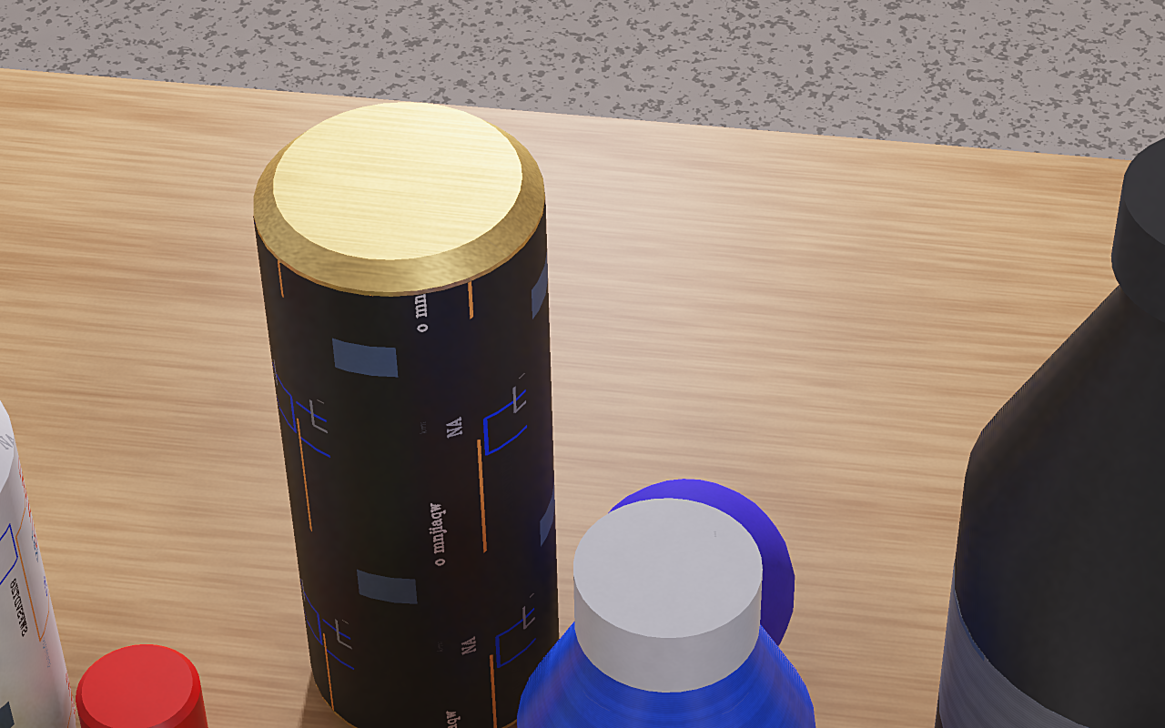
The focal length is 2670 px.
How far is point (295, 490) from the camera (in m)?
0.519
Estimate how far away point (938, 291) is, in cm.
65.8
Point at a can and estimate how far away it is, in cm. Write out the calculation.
Pixel: (414, 409)
Edges: (279, 420), (551, 411)
Size in pixels = sqrt((551 - 279)^2 + (420 - 411)^2) = 272 px
Real size ≈ 5.2 cm
Depth = focal length * real size / size in pixels = 2670 * 5.2 / 272 = 51.0 cm
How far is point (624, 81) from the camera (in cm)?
193.0
